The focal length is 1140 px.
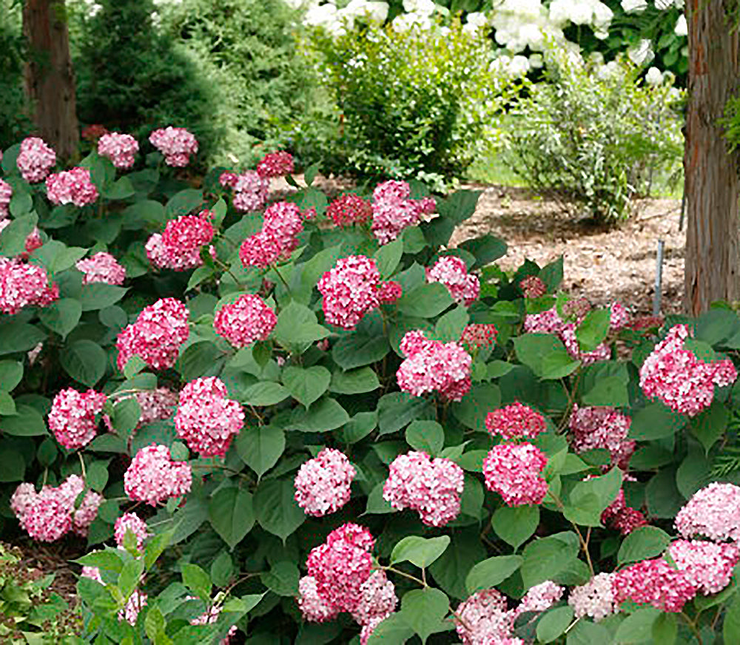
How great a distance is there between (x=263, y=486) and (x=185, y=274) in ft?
4.69

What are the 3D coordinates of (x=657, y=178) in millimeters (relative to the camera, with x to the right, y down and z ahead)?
(1889, -946, 7500)

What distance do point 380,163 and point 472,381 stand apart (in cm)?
467

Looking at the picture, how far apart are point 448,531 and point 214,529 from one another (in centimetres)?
47

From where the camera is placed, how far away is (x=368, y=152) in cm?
709

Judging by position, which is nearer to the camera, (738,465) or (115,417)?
(738,465)

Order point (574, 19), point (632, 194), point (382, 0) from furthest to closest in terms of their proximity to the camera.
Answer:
point (382, 0), point (574, 19), point (632, 194)

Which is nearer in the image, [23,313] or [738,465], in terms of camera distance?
[738,465]

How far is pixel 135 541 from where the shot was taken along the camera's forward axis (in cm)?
191

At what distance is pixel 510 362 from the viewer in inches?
109

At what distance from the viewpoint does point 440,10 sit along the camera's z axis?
26.3 ft

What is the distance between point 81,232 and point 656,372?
215cm

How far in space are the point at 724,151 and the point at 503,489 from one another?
2.06 m

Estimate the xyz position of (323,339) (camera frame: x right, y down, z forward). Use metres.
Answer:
(-0.11, 0.04, 2.62)

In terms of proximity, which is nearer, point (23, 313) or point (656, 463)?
point (656, 463)

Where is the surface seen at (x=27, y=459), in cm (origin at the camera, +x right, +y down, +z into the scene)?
(-90, 36, 299)

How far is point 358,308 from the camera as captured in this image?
240 centimetres

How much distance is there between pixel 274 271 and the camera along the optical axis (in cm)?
282

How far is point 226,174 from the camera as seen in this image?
3.88 m

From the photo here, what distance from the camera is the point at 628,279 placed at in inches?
221

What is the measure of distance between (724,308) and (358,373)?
843 mm

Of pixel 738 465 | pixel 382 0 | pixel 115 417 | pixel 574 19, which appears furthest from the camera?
pixel 382 0

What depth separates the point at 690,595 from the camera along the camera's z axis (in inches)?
61.4
